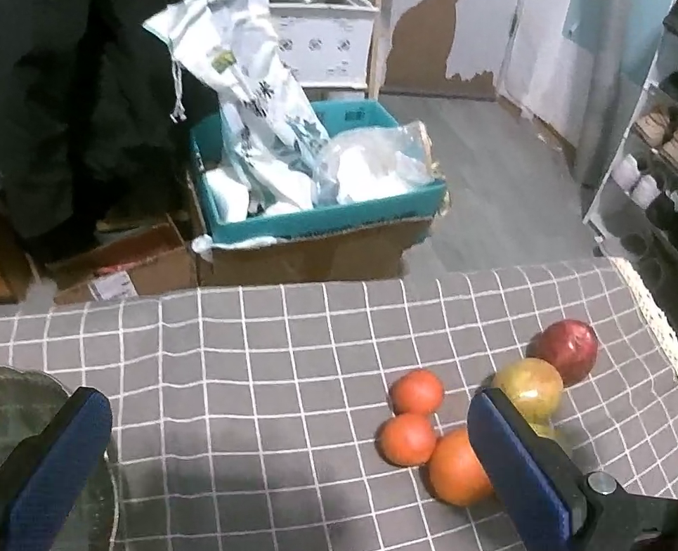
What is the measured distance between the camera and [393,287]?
43.9 centimetres

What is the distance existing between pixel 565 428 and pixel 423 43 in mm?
1617

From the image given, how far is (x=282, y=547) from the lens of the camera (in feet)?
0.889

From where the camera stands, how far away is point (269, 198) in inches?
24.03

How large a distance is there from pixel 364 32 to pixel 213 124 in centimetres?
32.4

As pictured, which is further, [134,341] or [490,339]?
[490,339]

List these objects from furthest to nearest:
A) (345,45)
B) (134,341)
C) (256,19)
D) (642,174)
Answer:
(642,174), (345,45), (256,19), (134,341)

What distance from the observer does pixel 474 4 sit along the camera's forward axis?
1463 millimetres

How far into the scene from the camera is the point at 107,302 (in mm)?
382

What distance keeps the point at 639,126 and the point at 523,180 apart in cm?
48.3

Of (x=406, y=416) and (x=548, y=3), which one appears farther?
(x=548, y=3)

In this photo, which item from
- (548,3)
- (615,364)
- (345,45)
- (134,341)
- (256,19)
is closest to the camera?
(134,341)

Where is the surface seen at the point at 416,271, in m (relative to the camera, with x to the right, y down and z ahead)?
(0.184, -0.009, 1.006)

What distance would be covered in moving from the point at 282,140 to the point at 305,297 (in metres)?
0.261

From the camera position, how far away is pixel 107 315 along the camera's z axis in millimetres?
369

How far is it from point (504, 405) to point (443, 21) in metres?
1.797

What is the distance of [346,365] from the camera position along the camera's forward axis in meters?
0.395

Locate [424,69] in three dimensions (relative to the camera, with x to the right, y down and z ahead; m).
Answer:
(0.378, -0.862, 1.652)

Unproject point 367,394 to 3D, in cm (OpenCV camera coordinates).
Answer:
(2.7, 10.7, 38.0)

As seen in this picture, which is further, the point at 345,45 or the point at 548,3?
the point at 548,3

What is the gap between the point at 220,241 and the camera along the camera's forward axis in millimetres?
537

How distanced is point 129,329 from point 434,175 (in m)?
0.455

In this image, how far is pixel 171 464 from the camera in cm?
28.7
